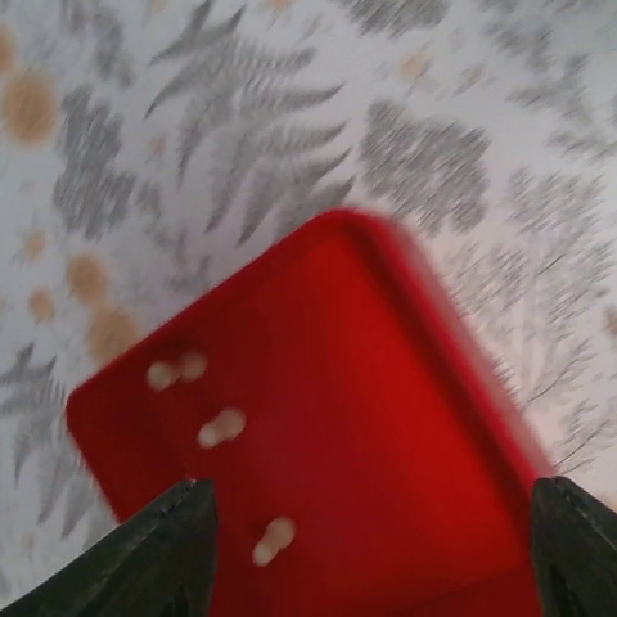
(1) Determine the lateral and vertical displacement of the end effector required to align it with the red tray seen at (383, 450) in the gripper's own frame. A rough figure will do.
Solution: 8 millimetres right, 113 millimetres down
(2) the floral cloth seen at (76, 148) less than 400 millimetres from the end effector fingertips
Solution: yes
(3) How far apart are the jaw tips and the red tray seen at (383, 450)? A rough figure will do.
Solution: approx. 191 millimetres
